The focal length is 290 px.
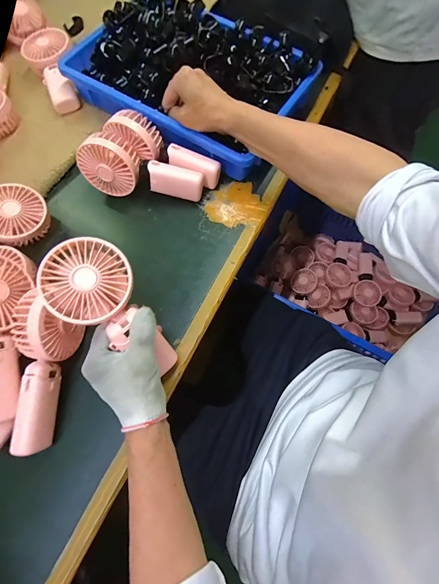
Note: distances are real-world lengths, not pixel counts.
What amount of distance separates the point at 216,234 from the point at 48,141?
1.132ft

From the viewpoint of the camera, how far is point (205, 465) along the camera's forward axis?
0.455m

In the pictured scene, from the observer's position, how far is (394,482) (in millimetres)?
221

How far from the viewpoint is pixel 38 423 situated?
0.320 m

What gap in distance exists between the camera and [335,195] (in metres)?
0.366

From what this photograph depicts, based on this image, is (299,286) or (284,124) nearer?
(284,124)

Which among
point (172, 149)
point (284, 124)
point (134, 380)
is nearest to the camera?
point (134, 380)

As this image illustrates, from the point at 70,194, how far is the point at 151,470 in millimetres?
436

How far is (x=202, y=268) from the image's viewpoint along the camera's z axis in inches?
16.75

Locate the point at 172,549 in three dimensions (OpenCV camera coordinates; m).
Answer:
(-0.043, 0.232, 0.265)

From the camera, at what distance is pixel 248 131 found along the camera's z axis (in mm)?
383

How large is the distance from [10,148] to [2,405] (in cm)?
43.3

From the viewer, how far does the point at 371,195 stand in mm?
320

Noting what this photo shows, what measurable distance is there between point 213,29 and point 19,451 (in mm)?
652

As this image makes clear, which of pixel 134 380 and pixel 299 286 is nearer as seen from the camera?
pixel 134 380

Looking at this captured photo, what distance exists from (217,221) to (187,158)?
0.103 meters

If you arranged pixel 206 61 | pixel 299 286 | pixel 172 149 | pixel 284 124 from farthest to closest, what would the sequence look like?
1. pixel 299 286
2. pixel 206 61
3. pixel 172 149
4. pixel 284 124

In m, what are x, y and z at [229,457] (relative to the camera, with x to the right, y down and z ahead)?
(0.016, 0.262, 0.466)

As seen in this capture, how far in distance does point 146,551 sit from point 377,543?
19.4cm

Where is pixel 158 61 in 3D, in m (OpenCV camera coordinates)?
(-0.101, -0.381, 0.487)

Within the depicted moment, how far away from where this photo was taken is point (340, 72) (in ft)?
1.791

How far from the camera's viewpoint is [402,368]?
29.8 centimetres

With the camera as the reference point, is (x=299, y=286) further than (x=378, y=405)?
Yes
